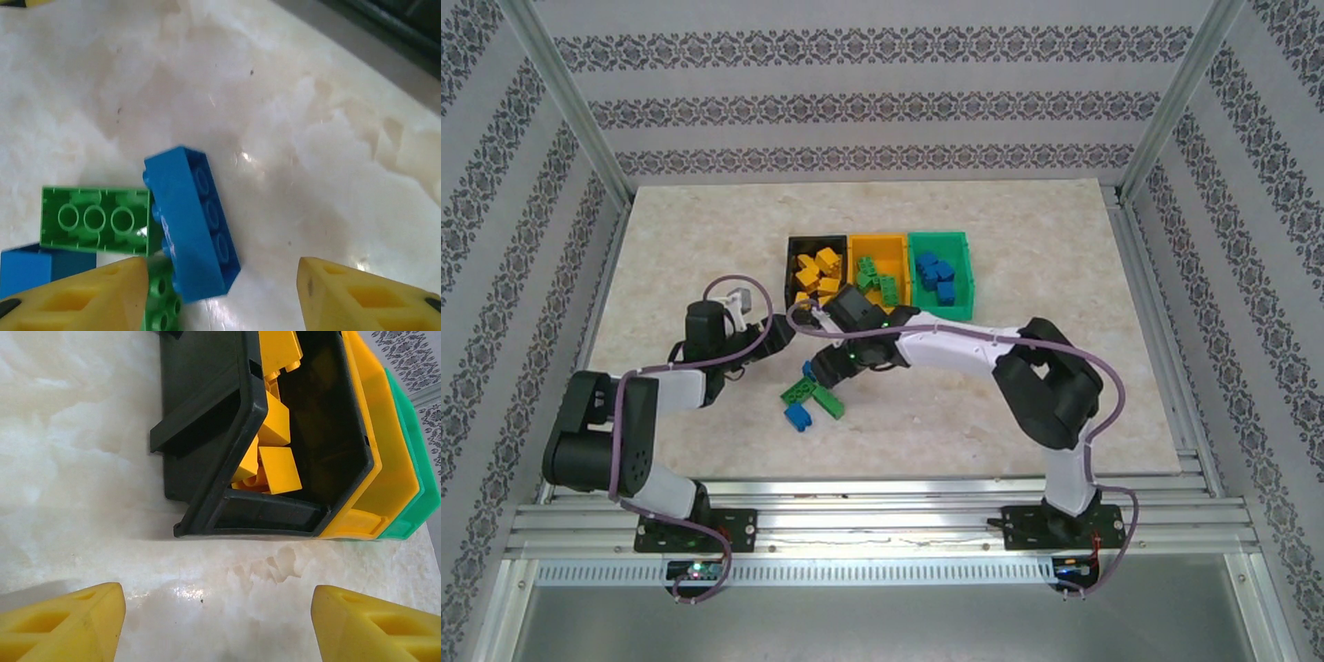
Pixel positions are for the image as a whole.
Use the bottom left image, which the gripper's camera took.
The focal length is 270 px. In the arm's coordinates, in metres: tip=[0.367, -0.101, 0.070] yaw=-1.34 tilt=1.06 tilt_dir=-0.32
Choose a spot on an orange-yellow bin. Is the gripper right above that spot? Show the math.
Orange-yellow bin: at (396, 469)
Where the gripper would land: (139, 600)
Gap right in the picture ≈ 0.219 m
Gap up in the picture ≈ 0.122 m
Picture right, in the arm's axes = (cos(yaw), sin(yaw)) = (cos(-1.34), sin(-1.34)) = (0.229, -0.973)
Picture up, in the arm's axes = (-sin(yaw), cos(yaw)) = (0.973, 0.229)
Move = gap right × picture right + gap up × picture up = 0.219 × (0.229, -0.973) + 0.122 × (0.973, 0.229) = (0.169, -0.185) m
Target = tip + move = (0.367, -0.101) + (0.169, -0.185) = (0.536, -0.286) m
Distance to move = √(0.169² + (-0.185)²) = 0.251 m
Lined up (within 0.02 m)? 0.251 ≥ 0.02, so no
